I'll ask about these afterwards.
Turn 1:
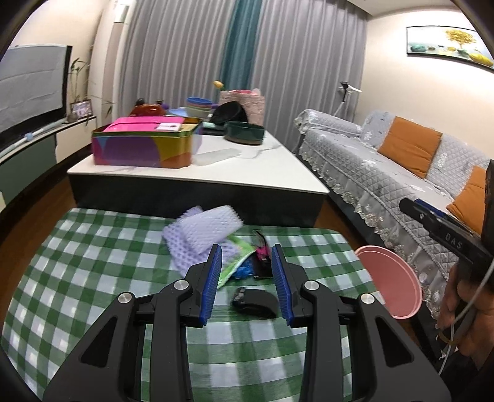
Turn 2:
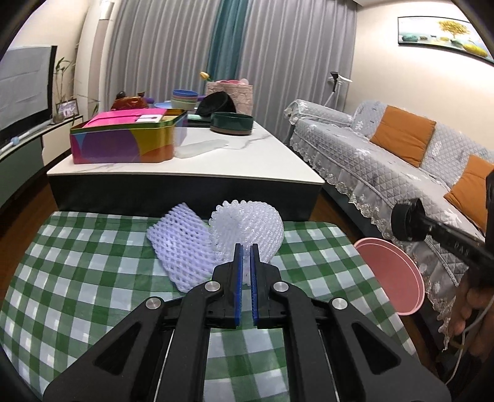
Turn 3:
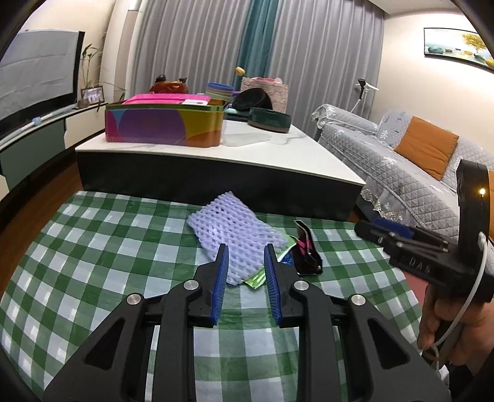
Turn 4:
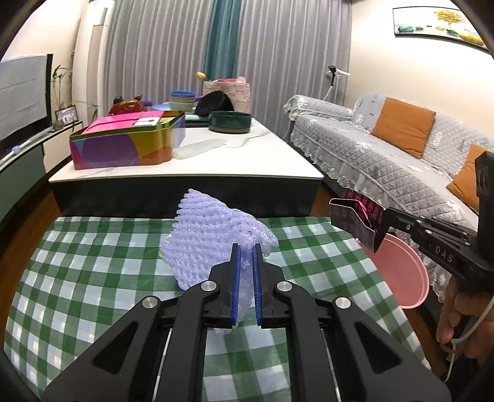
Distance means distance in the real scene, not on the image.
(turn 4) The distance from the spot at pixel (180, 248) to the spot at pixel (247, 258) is eight centimetres.
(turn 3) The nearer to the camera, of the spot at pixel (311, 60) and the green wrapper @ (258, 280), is the green wrapper @ (258, 280).
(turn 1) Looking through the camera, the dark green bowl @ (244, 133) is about fifty-nine centimetres away.
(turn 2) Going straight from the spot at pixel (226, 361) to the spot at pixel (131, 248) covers twenty-two centimetres.
